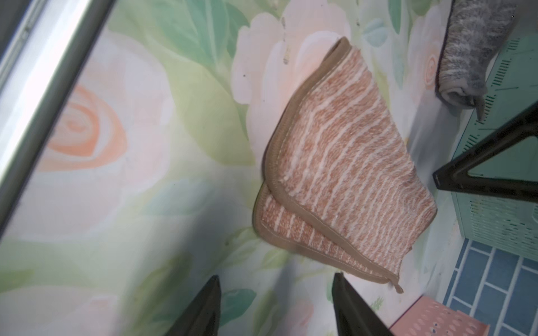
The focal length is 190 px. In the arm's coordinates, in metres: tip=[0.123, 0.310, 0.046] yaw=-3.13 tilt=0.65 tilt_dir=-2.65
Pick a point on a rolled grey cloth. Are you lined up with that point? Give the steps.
Rolled grey cloth: at (471, 57)
Going straight down, the gripper lands at: (244, 250)
Offset right in the image ≈ 0.274 m
Offset up in the image ≈ 0.152 m
Image right, in the arm's axes = (cos(yaw), sin(yaw)) = (cos(-3.13), sin(-3.13)) = (-1.000, -0.012)
Image up, in the arm's axes = (-sin(yaw), cos(yaw)) = (0.012, -1.000)
Move = offset right × image right + offset up × image up = 0.274 × (-1.000, -0.012) + 0.152 × (0.012, -1.000) = (-0.272, -0.155) m
New position = tip + move = (0.123, 0.310) + (-0.272, -0.155) = (-0.149, 0.155) m
Distance to move = √((-0.272)² + (-0.155)²) = 0.313 m
Lined up (within 0.02 m)? 0.313 ≥ 0.02, so no
